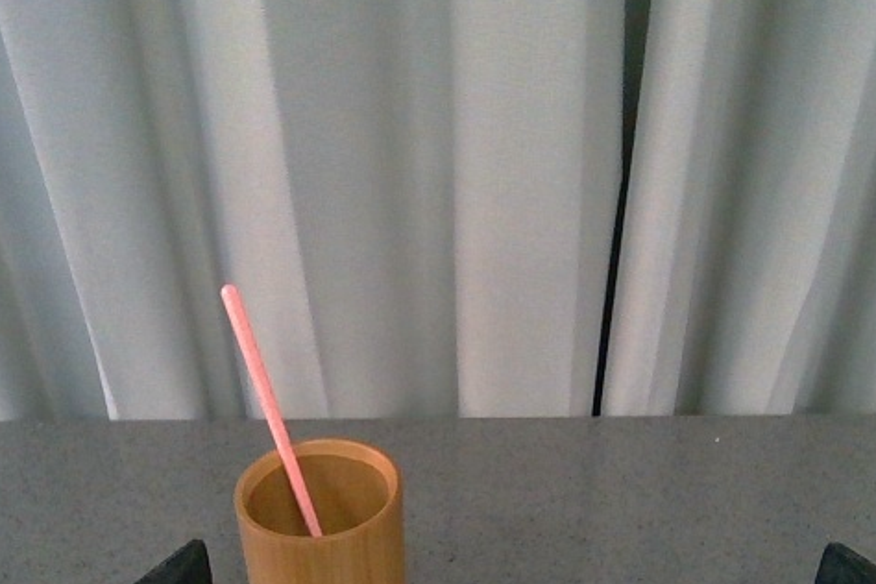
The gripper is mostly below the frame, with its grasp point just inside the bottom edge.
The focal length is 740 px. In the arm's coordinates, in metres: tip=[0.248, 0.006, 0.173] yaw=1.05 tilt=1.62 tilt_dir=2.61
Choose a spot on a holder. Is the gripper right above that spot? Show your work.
Holder: at (326, 581)
Going straight down, the gripper lands: below the picture
Offset right in the picture: about -0.063 m
Offset up in the picture: about 0.185 m
Picture right, in the arm's axes = (cos(yaw), sin(yaw)) = (cos(1.05), sin(1.05)) = (0.498, 0.867)
Picture up, in the arm's axes = (-sin(yaw), cos(yaw)) = (-0.867, 0.498)
Move = offset right * picture right + offset up * picture up = -0.063 * (0.498, 0.867) + 0.185 * (-0.867, 0.498) = (-0.192, 0.038) m
Target = tip + move = (0.248, 0.006) + (-0.192, 0.038) = (0.056, 0.044) m
Length of the move = sqrt((-0.192)^2 + 0.038^2) = 0.196 m
Lined up (within 0.02 m)? 0.196 >= 0.02, so no
